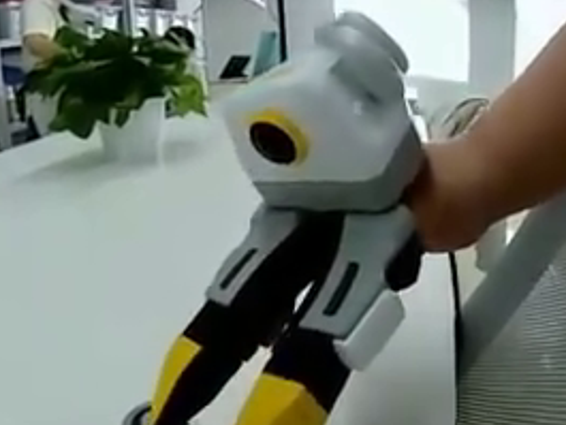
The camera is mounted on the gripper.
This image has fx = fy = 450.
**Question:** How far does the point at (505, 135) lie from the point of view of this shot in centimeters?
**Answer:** ~23.6 centimeters

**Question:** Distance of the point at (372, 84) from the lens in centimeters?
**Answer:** ~18.3 centimeters

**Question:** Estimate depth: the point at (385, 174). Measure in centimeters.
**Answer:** ~18.2 centimeters

